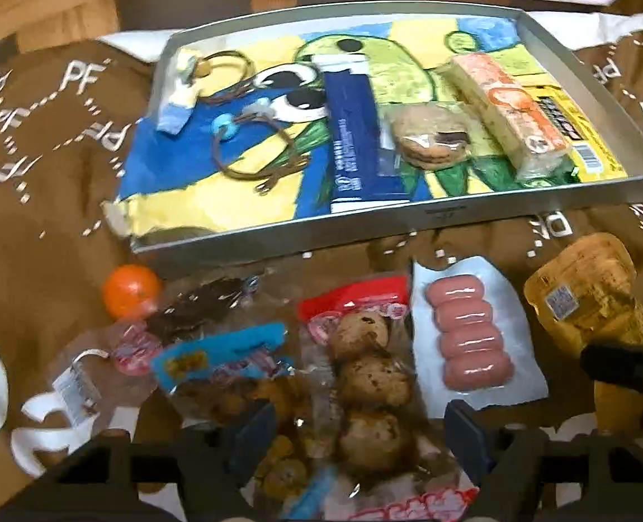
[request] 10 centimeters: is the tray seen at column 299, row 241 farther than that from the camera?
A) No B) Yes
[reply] B)
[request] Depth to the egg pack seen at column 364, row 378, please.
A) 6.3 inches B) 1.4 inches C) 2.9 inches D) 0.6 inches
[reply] A)
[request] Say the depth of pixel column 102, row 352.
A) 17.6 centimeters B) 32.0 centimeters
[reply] A)
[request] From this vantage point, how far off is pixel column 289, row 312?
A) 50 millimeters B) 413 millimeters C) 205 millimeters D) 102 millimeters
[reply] C)
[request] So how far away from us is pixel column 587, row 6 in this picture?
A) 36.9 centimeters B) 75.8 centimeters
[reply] A)
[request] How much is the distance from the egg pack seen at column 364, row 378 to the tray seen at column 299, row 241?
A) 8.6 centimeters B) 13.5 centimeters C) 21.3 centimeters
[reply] A)
